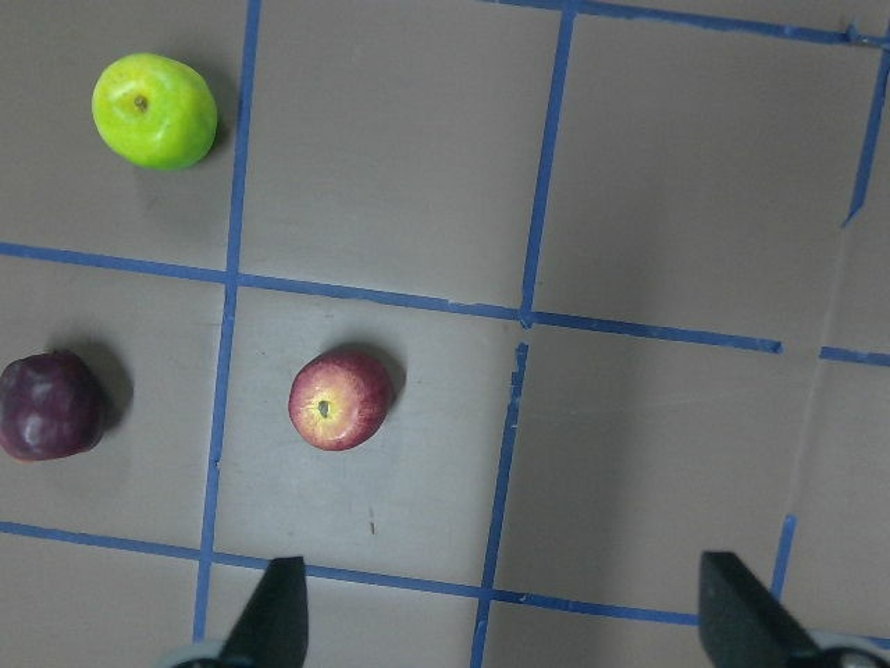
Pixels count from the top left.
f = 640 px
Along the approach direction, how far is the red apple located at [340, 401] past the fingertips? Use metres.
Approx. 0.308 m.

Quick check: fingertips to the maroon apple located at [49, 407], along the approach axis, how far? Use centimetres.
Approx. 31.1 cm.

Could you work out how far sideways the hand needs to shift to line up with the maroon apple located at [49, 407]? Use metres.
Left 0.310 m.

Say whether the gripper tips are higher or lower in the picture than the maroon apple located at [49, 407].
Lower.

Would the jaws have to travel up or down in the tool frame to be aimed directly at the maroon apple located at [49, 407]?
Down.

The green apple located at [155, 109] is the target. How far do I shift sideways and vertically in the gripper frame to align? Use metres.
Left 0.216 m, up 0.180 m.

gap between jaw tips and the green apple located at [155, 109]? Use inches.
Approx. 16.3 in.

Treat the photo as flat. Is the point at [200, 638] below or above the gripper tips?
Below.

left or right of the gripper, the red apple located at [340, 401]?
Left.

